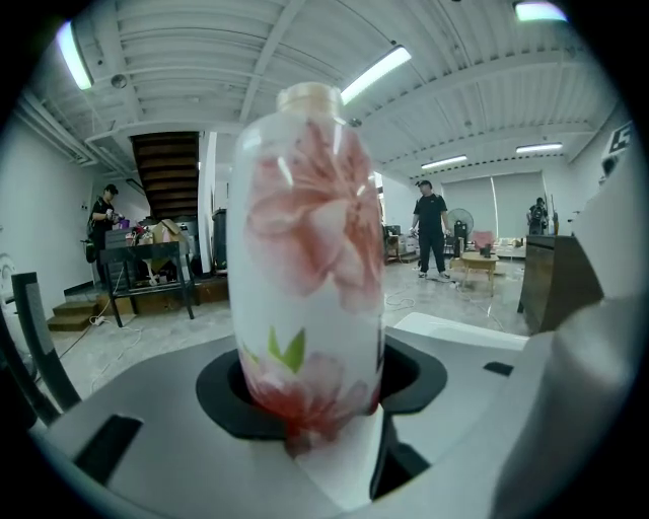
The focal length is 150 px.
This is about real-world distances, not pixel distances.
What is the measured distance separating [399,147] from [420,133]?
0.720 metres

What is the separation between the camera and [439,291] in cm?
185.7

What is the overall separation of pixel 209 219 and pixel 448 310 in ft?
12.623

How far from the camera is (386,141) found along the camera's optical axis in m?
2.913

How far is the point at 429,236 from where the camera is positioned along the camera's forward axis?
8.039 feet

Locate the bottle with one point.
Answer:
(310, 263)

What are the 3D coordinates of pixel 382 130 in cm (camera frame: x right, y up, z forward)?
(120.5, 264.2, 251.3)

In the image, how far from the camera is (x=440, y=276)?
2.484m

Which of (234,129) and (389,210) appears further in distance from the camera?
(389,210)

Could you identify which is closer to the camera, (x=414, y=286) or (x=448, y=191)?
(x=414, y=286)

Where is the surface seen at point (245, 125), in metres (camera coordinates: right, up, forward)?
(-1.284, 2.164, 1.863)

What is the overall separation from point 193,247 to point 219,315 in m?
1.399

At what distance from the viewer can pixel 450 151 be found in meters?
2.873

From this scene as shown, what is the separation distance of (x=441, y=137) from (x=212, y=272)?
5.333 m

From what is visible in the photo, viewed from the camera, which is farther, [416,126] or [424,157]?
[424,157]

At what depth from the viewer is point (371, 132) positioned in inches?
102.99

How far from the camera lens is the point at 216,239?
207.3 cm

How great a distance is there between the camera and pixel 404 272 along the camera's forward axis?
10.069 ft
